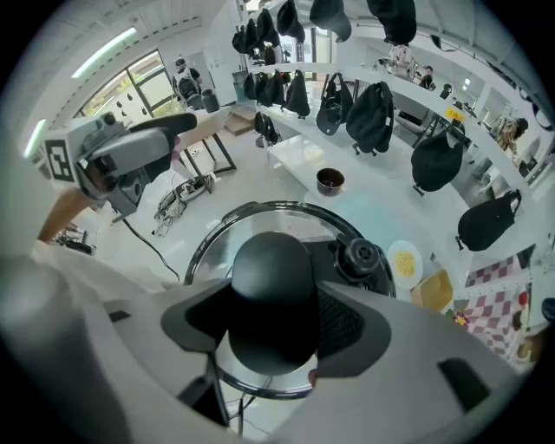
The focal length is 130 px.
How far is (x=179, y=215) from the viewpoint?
4.283 feet

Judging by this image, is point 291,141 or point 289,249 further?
point 291,141

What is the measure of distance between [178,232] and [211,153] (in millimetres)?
1131

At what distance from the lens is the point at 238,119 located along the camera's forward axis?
2.32 m

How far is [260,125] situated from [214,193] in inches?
35.60

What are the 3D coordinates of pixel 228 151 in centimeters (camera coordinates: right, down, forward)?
(-75.2, -106.4, 187.2)

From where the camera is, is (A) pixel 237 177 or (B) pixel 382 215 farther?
(A) pixel 237 177

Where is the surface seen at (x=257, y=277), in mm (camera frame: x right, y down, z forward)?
(-14, 46, 96)

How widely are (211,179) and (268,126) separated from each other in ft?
3.16

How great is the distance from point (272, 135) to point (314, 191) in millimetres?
671

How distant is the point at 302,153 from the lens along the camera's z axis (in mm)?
1328

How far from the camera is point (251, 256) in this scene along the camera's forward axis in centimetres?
10.3

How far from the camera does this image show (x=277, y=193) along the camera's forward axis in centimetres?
133.5

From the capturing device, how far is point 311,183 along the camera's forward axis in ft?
3.62

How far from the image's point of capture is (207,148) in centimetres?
151.8

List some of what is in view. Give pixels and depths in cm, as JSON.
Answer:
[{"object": "knob", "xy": [270, 272], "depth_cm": 9.7}]

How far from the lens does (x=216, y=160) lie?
1717mm

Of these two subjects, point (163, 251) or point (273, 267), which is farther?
point (163, 251)
